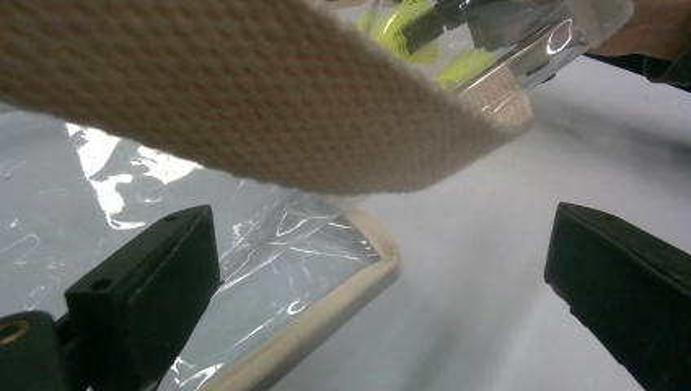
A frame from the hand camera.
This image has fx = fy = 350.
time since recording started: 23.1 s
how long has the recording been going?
23.1 s
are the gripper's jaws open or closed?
open
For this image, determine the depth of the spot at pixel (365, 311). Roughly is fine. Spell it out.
sixteen centimetres
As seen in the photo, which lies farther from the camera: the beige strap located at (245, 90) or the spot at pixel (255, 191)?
the spot at pixel (255, 191)
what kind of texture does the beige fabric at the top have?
a bumpy woven texture
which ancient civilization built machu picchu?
the inca
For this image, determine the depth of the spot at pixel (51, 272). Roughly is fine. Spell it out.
fifteen centimetres
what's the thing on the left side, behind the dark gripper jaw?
it's a sheet of clear, shiny plastic with a beige fabric edge.
